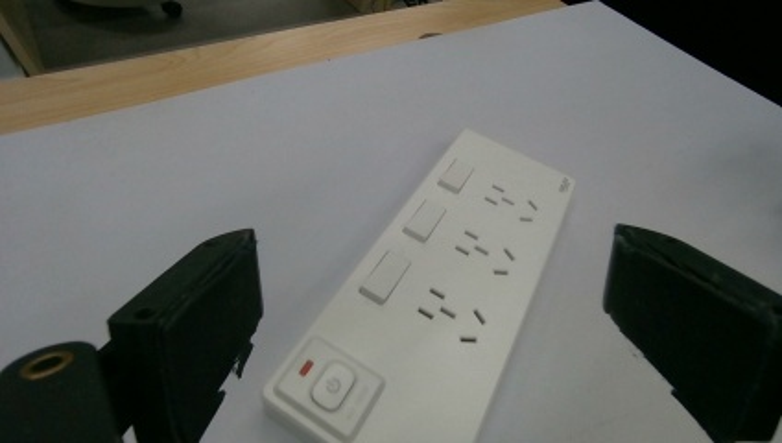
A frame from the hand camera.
Checking the power strip at (434, 277) against the pale table mat at (139, 185), the farther from the camera turns out to be the pale table mat.
Measured point to point, the round master button at (331, 386) and the pale table mat at (139, 185) are 18 cm apart.
